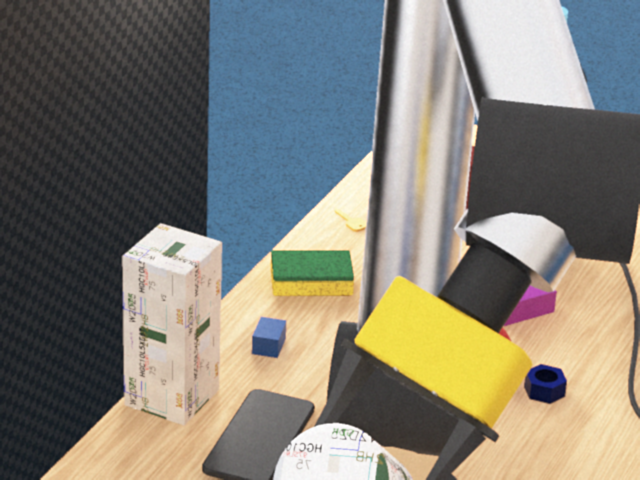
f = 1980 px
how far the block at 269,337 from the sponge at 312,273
0.4 ft
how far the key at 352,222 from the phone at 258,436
1.4 ft
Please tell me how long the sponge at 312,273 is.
0.3 ft
